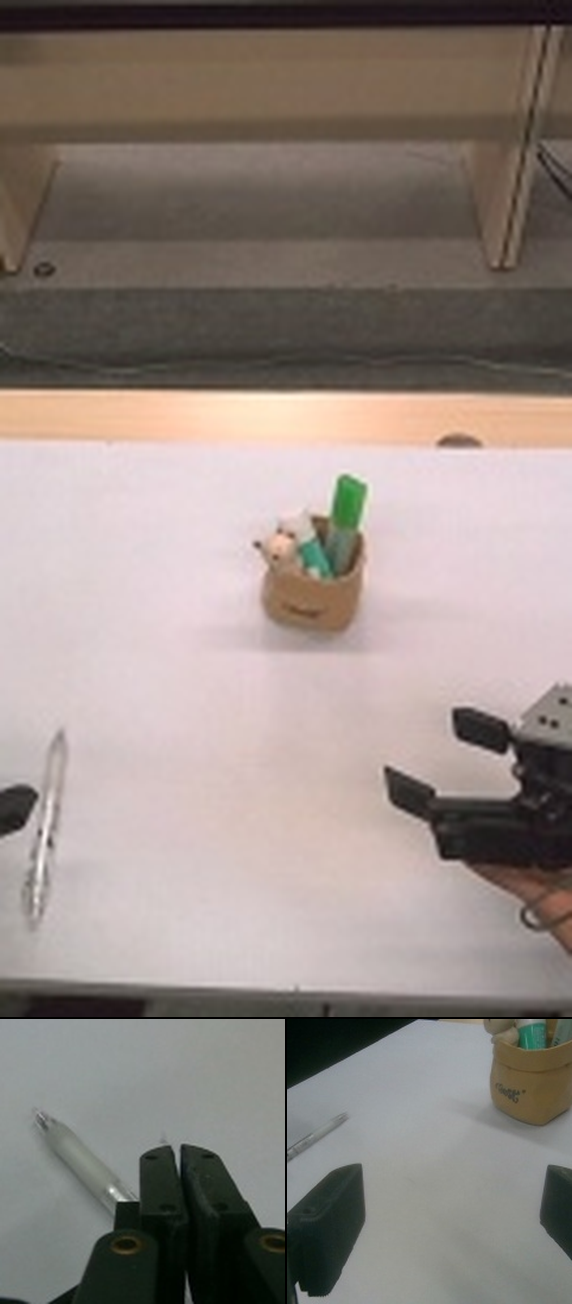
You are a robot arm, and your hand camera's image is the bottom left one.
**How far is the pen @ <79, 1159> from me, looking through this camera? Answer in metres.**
I'd estimate 0.173 metres.

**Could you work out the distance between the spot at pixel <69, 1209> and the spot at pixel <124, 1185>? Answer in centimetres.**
2.4 centimetres

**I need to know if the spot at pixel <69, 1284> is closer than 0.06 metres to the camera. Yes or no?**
No

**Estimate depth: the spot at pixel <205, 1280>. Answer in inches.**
2.8 inches from the camera.

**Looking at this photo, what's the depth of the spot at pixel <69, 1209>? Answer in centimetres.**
The depth is 16.3 centimetres.

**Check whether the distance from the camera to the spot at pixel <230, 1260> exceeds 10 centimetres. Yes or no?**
No

